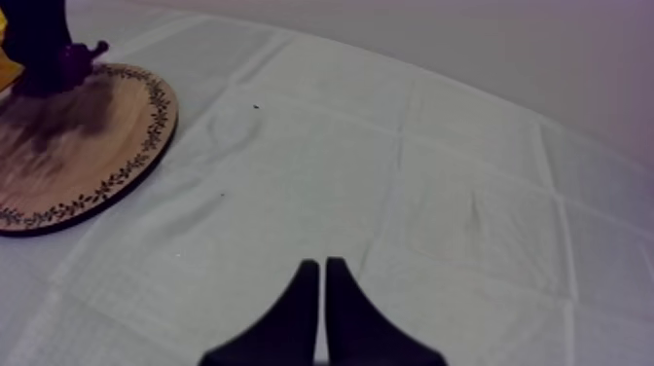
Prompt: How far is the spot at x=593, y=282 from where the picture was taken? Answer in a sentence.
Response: That's 34.5 centimetres.

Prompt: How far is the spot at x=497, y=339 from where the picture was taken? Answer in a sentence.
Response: That's 28.1 centimetres.

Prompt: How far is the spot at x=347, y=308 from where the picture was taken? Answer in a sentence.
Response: That's 8.2 centimetres.

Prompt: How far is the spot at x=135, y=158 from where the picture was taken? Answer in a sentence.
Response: That's 32.2 centimetres.

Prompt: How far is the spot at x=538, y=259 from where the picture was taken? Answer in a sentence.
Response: That's 35.4 centimetres.

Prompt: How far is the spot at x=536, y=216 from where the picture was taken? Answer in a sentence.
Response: That's 39.8 centimetres.

